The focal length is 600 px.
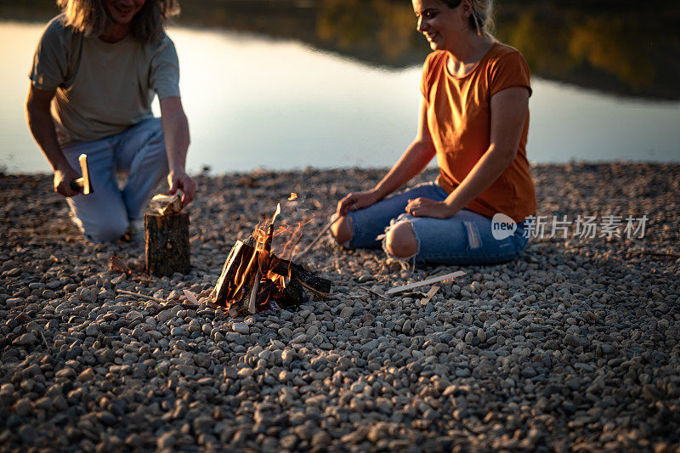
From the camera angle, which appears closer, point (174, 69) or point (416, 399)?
point (416, 399)

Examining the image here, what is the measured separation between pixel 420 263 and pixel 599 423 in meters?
1.55

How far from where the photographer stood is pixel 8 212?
14.9 feet

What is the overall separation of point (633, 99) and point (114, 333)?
9.71 m

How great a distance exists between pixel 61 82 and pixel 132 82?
41cm

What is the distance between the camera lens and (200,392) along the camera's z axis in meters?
2.23

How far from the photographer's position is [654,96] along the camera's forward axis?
10.1m

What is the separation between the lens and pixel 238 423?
82.0 inches

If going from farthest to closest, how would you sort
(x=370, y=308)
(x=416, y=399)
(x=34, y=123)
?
(x=34, y=123)
(x=370, y=308)
(x=416, y=399)

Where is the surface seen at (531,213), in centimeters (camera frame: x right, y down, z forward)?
(114, -8, 355)

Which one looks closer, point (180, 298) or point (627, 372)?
point (627, 372)

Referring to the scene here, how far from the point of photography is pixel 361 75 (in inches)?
366

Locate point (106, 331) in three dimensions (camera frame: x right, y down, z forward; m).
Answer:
(-1.05, 0.47, 2.67)

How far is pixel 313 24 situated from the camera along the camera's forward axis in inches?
511

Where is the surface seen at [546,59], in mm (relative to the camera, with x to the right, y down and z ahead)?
(4351, -3520, 12508)

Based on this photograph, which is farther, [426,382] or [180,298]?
[180,298]

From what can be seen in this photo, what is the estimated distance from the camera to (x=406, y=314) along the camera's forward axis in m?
2.92

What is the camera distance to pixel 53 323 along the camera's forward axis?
271cm

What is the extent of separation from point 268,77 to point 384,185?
592cm

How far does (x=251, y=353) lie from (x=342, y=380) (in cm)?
42

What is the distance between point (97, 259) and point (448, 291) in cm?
209

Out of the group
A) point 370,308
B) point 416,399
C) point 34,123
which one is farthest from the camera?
point 34,123

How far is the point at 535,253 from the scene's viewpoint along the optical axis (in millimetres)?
3746
